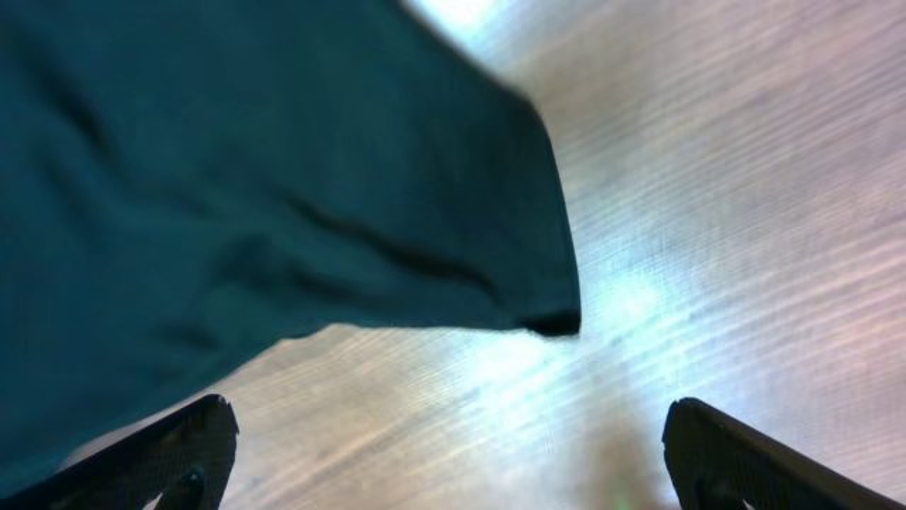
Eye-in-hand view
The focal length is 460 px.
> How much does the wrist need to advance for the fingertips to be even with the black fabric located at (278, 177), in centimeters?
Still 17.1cm.
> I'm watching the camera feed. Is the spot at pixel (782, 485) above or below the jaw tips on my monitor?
The spot at pixel (782, 485) appears below the jaw tips in the camera image.
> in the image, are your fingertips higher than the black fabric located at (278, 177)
No.
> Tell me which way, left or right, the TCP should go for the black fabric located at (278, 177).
left
